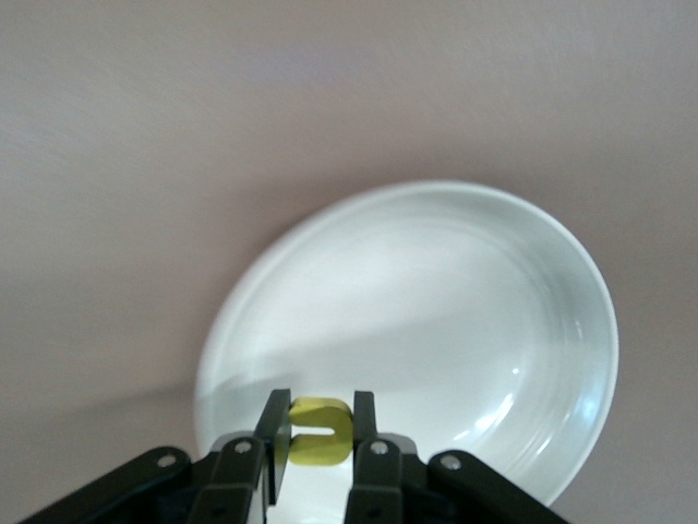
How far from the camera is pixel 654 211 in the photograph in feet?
0.738

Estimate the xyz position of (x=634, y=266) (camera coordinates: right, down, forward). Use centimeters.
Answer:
(15.6, 0.2, 23.1)

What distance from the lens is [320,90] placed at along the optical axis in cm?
18.3

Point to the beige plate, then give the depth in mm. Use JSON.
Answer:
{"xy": [458, 317], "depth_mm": 212}

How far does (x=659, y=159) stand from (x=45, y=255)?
300 millimetres

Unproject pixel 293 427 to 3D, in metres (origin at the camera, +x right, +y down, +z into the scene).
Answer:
(-0.022, 0.062, 0.160)

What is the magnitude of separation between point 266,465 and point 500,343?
0.142m

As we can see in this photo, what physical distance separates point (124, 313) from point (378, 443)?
5.34 inches

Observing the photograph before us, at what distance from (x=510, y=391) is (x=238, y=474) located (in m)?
0.167

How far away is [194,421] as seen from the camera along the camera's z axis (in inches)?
8.02

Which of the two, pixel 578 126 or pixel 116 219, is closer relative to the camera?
pixel 116 219

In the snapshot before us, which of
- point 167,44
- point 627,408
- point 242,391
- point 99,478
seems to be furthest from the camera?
point 627,408

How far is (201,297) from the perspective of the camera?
0.195 metres

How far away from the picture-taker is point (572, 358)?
221mm

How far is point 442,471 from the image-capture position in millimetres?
106

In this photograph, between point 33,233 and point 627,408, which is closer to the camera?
point 33,233

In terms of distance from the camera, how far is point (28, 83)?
165mm

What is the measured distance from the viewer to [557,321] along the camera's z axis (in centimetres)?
21.6
